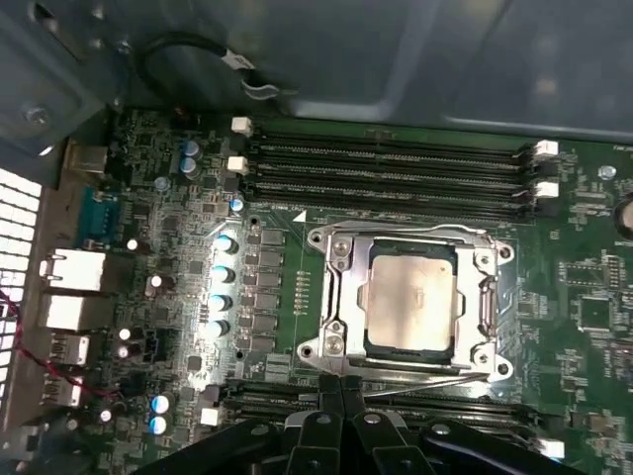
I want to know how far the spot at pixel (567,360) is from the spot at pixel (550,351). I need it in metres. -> Roughly 0.009 metres.
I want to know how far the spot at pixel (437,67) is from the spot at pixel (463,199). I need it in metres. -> Roughly 0.069 metres.
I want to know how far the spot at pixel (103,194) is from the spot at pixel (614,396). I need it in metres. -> Roughly 0.268 metres.
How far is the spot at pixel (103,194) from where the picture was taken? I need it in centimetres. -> 19.8 centimetres or so.
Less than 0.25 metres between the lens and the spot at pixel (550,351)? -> yep
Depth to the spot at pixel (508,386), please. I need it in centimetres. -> 18.5 centimetres from the camera.
